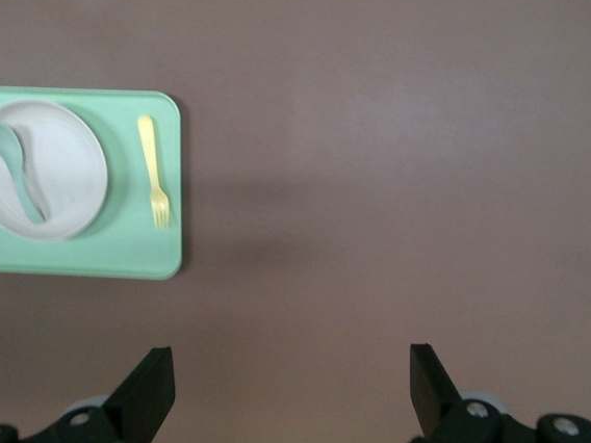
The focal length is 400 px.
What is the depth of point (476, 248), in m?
0.569
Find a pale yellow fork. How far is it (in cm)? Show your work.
Location: (154, 171)
Opposite edges: (144, 114), (164, 227)
Apparent span = sqrt((164 - 144)**2 + (227 - 114)**2) = 115 px
Actual span ~ 16.1 cm
Depth = focal length * actual span / apparent span = 400 * 16.1 / 115 = 56.0 cm
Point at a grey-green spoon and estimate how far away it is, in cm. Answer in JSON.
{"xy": [18, 172], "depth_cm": 56.5}
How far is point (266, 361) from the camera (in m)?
0.608
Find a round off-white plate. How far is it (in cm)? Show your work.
Location: (42, 168)
Opposite edges: (45, 102), (45, 240)
Apparent span = 240 - 102 = 138 px
Actual span ~ 19.8 cm
Depth = focal length * actual span / apparent span = 400 * 19.8 / 138 = 57.4 cm
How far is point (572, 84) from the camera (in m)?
0.531
